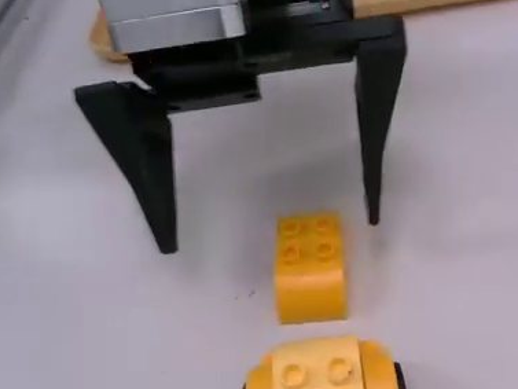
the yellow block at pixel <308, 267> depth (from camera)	24.3 cm
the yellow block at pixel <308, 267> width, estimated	3.2 cm
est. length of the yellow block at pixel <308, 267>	5.1 cm
